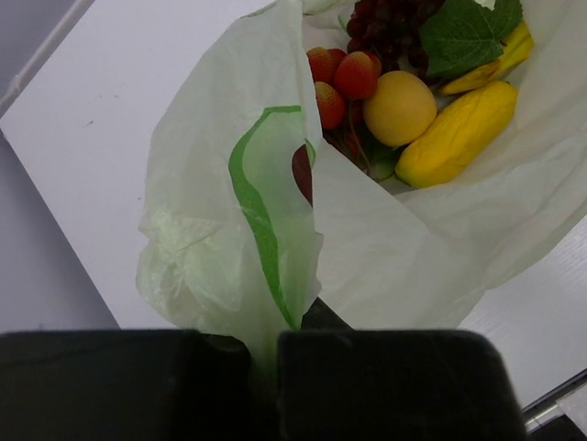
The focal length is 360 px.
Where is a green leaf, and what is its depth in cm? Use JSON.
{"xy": [464, 37], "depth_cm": 27.7}
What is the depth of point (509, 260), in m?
0.310
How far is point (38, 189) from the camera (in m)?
0.509
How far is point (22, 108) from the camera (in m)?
0.527
